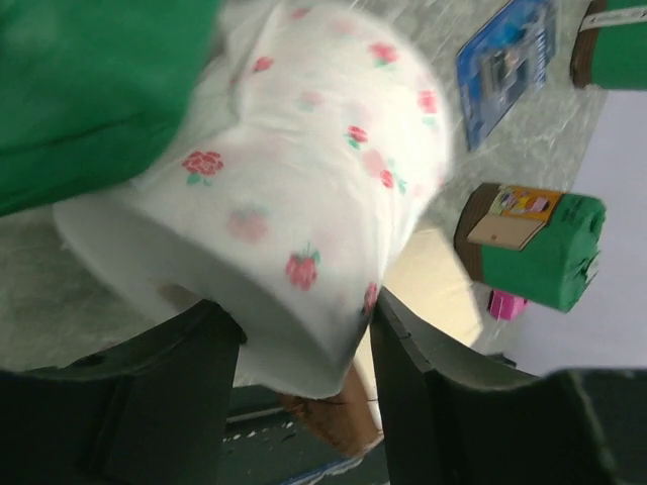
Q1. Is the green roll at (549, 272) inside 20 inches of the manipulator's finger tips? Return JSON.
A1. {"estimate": true}

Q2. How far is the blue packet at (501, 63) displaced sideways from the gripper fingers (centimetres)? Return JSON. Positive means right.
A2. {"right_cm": 16.7}

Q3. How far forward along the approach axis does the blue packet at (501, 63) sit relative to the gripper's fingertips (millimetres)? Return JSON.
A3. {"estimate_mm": 277}

